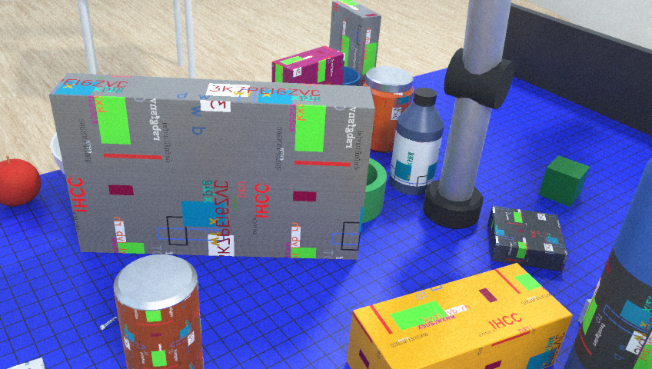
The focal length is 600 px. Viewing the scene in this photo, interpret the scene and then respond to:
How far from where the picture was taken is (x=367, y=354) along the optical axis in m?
0.534

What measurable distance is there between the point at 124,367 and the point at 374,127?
1.650 ft

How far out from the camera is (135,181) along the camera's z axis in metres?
0.645

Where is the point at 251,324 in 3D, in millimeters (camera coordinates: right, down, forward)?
(-76, 143, 617)

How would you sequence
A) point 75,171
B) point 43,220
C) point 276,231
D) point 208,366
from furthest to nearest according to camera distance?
point 43,220
point 276,231
point 75,171
point 208,366

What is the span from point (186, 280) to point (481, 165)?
56.5 centimetres

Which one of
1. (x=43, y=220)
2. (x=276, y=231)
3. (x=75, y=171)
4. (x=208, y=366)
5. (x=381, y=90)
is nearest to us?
(x=208, y=366)

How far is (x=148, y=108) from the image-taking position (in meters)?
0.599

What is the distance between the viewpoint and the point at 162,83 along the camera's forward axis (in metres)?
0.625

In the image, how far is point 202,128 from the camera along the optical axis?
613 mm

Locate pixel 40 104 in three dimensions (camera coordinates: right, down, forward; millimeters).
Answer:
(-1137, -320, 2406)

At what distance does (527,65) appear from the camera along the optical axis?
120.0 centimetres

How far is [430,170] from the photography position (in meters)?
0.824

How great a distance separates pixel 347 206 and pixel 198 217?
0.544 feet

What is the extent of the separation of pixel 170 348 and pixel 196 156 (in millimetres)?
214

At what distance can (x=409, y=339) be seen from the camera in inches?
20.52

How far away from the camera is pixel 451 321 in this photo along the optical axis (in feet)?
1.779

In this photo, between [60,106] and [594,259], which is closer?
[60,106]

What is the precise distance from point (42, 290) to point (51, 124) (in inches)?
71.51

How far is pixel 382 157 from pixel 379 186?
167 mm

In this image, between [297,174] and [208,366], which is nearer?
[208,366]

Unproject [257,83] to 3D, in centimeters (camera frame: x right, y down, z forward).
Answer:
(-7.3, -10.7, 64.0)

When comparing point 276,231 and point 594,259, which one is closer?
point 276,231
